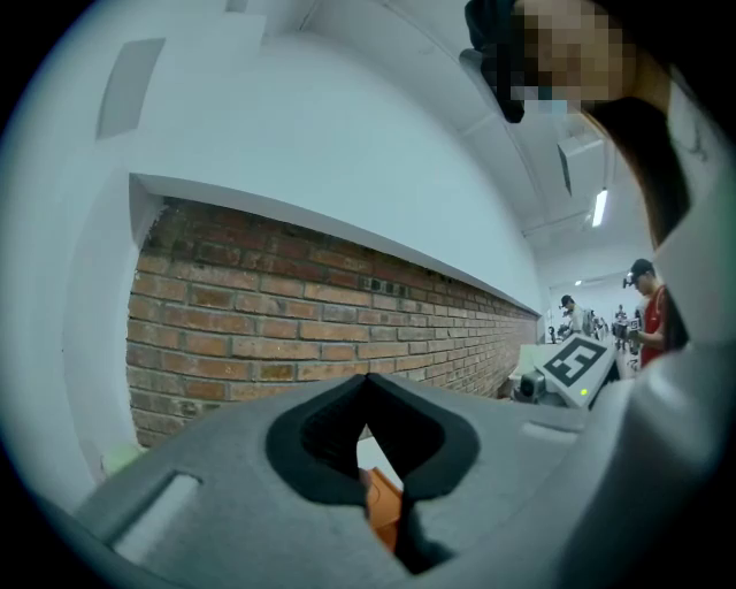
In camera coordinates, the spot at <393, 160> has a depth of 58.7 centimeters.
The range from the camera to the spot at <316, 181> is 39.3 centimeters.
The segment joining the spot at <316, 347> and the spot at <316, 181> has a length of 46.1 centimeters.
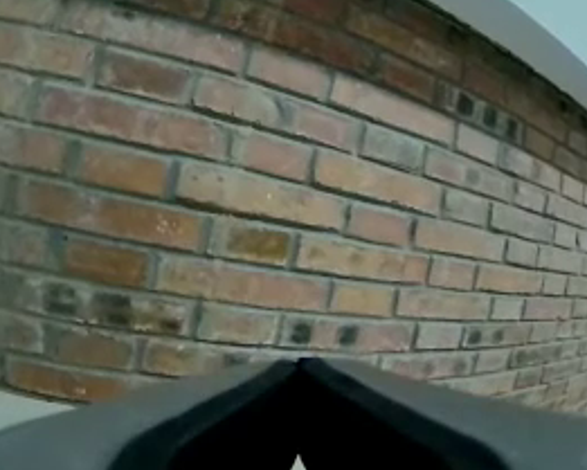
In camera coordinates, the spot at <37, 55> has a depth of 32.1 centimeters.
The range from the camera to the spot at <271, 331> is 47.6 centimeters.
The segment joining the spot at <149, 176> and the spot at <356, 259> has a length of 31.0 centimeters.
